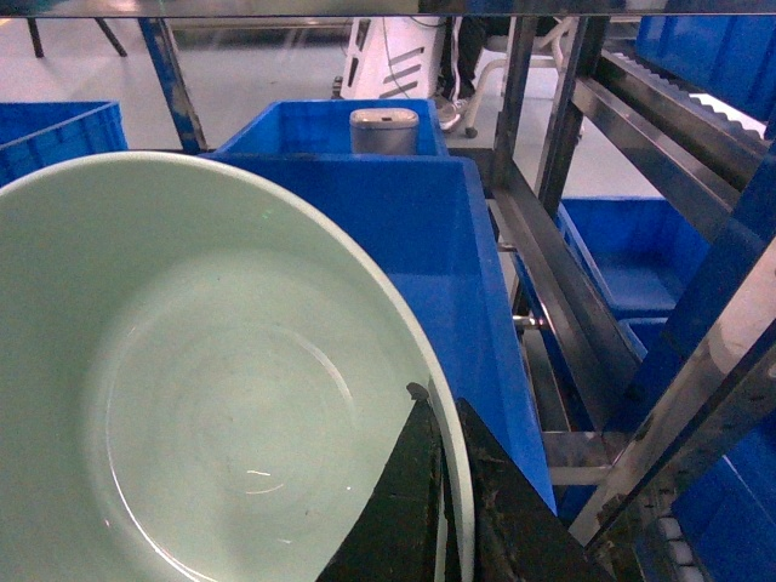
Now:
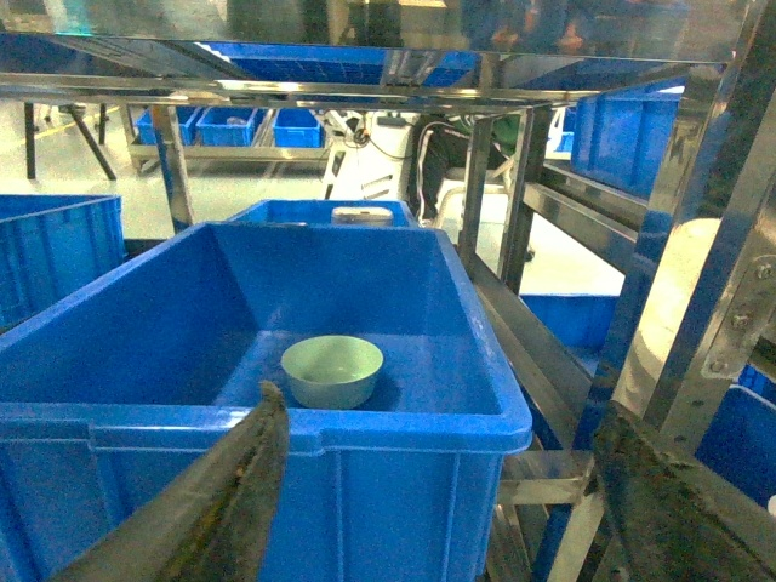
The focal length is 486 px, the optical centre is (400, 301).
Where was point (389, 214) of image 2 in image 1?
[414, 118]
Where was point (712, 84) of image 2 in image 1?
out of view
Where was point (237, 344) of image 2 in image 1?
hidden
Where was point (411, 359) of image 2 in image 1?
[435, 306]
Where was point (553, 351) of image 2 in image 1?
[592, 299]
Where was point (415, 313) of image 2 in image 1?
[439, 253]
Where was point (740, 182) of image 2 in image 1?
out of view
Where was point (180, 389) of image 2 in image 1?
hidden
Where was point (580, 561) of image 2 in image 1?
[600, 523]
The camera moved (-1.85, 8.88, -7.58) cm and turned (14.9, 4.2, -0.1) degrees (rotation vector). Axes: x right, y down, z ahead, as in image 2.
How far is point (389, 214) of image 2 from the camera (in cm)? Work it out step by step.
Same point in image 1: (414, 118)
Lens distortion: small
Without the rotation = (414, 118) rotated by (-14.9, -4.2, 0.1) degrees = (379, 252)
Parallax in y = 252 - 214 = 38 px
Pixels from centre = 252 - 301 = -49 px
Depth = (focal length * move down - pixels from centre * move ahead) / parallax = (486 * 8.88 - (-49) * (-7.58)) / 38 = (4315.68 - 371.42) / 38 = 3944.26 / 38 = 103.8 cm
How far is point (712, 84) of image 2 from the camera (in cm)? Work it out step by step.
Same point in image 1: out of view, so can't triangulate
Depth: about 31.6 cm
